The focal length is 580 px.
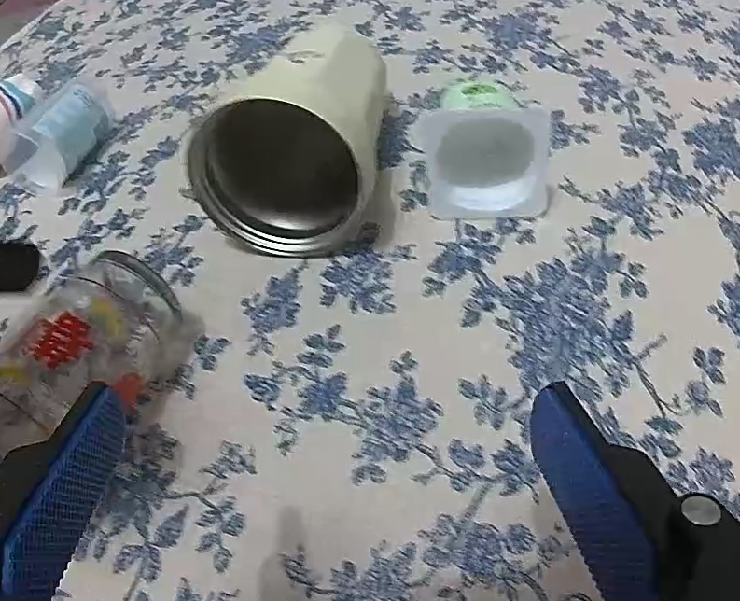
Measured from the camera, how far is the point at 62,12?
2.199 feet

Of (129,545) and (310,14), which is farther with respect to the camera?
(310,14)

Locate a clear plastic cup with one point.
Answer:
(65, 142)

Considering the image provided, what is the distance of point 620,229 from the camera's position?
0.28 metres

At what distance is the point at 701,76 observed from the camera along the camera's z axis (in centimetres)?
37.6

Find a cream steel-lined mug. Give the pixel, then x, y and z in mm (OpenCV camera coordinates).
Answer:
(294,160), at (-39, -71, 287)

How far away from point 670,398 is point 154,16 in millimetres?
642

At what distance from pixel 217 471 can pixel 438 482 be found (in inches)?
3.46

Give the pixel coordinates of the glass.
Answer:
(70, 356)

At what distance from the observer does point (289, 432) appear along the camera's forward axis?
232 millimetres

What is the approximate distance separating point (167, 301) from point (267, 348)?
0.05 meters

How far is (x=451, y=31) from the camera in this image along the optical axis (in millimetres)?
454

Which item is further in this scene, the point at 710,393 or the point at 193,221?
the point at 193,221

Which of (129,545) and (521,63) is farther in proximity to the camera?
(521,63)

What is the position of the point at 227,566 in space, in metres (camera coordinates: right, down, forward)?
(-0.051, 0.101, 0.195)

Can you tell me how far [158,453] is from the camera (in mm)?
229

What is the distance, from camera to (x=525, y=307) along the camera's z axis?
0.854 ft

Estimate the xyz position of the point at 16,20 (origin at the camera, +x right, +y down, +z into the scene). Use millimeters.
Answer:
(-556, -430, 701)

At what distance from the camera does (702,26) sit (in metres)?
0.43

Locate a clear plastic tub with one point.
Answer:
(485, 160)

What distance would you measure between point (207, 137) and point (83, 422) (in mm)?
192
